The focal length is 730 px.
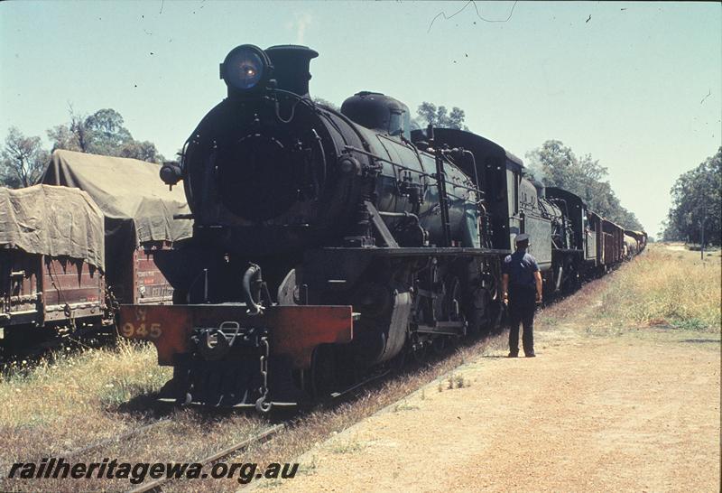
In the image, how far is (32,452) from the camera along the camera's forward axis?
233 inches

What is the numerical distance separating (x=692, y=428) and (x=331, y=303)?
3617 mm

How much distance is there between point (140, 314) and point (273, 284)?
1.41 metres

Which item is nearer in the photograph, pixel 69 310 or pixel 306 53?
pixel 306 53

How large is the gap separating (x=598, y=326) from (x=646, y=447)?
359 inches

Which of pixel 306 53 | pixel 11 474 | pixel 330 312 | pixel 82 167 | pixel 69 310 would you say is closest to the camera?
pixel 11 474

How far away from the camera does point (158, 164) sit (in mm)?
16188

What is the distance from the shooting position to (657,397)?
7.85 metres

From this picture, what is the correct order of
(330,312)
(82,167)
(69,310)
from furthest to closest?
(82,167) → (69,310) → (330,312)

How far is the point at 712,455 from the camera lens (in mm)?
5551

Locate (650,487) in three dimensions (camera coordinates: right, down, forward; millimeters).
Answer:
(1932, 1606, 4863)

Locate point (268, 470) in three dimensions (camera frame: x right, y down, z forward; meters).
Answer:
(-0.67, 1.63, 5.29)

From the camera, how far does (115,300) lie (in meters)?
12.2

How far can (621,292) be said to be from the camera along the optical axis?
22.2 metres

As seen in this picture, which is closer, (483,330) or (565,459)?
(565,459)

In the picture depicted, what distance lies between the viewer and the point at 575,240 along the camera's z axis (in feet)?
79.5

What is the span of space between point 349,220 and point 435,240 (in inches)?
118

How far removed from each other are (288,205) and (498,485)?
12.8ft

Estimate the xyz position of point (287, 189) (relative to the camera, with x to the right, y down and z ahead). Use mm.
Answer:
(-788, -614, 7805)

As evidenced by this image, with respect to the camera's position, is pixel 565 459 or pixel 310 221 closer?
pixel 565 459

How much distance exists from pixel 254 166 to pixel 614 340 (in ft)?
25.2

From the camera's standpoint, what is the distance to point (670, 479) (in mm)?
5027

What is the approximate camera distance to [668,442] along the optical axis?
601 cm
